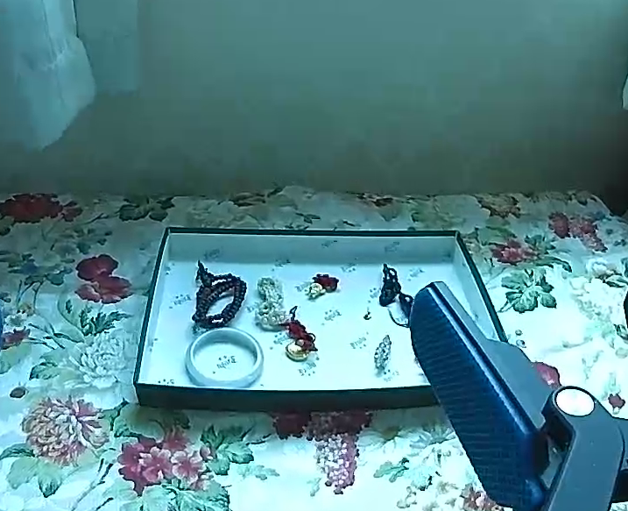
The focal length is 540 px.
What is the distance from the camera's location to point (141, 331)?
452 mm

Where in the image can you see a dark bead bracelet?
[215,296]

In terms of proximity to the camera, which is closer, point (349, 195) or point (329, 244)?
point (329, 244)

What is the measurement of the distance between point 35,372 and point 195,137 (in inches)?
15.85

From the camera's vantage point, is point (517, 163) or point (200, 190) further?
point (517, 163)

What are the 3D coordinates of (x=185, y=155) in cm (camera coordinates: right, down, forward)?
(-17.9, -13.9, 73.0)

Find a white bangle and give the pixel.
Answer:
(226, 358)

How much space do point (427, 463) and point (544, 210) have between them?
47.2 cm

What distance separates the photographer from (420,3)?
654mm

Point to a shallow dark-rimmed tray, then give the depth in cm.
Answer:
[151, 334], 48.2 cm

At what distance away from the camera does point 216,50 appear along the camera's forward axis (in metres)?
0.645

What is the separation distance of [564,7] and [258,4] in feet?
1.522

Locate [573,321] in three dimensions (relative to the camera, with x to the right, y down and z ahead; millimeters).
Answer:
(293, 85, 558)

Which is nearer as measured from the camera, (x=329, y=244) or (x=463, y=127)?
(x=329, y=244)

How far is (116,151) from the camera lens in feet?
2.261

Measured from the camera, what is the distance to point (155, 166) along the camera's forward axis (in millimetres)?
718

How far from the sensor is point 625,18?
0.718 meters

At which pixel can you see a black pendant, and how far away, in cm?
(392,286), 57.5 cm

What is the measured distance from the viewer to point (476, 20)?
682 mm

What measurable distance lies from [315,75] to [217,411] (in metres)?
0.456

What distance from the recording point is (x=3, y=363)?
43.6cm
